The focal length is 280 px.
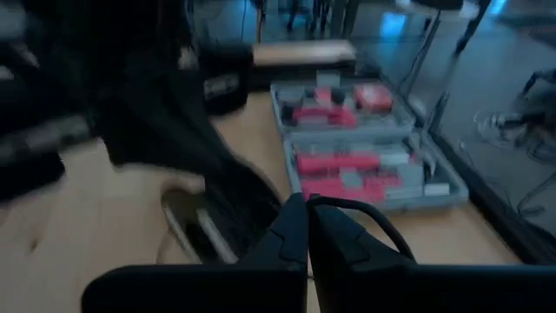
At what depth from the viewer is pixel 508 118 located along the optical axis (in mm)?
1809

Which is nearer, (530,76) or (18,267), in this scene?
(18,267)

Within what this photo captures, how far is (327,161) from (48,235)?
307 millimetres

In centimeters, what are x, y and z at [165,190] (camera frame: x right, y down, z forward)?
(-13.4, 3.9, 32.9)

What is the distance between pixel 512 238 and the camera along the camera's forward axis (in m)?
0.299

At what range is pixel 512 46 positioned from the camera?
270.7 cm

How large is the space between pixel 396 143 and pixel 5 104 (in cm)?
38.5

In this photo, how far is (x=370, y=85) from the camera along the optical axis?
1.555ft

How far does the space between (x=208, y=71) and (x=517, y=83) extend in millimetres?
2788

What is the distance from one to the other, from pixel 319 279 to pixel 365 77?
0.476 m

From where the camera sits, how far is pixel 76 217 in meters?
0.297

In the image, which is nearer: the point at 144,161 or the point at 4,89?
the point at 4,89

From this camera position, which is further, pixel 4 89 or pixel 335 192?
pixel 335 192

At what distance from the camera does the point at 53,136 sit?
0.496 feet

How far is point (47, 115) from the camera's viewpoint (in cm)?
15.1

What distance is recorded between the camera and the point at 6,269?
0.841ft

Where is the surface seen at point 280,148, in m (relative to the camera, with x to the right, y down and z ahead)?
(0.000, -0.013, 0.391)

